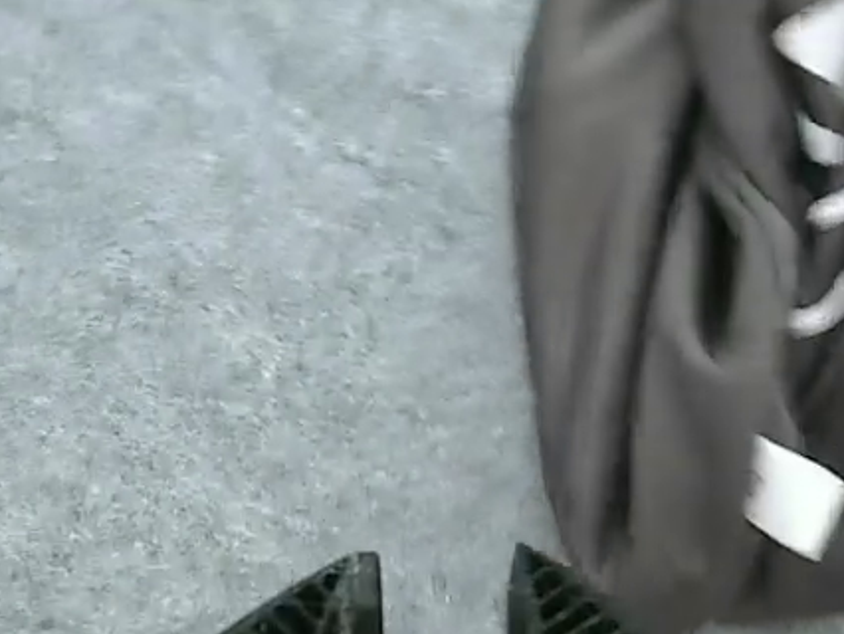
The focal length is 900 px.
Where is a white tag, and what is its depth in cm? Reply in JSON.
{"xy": [797, 502], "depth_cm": 19.2}
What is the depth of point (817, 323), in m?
0.198
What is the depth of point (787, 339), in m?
0.197
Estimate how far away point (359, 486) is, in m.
0.211
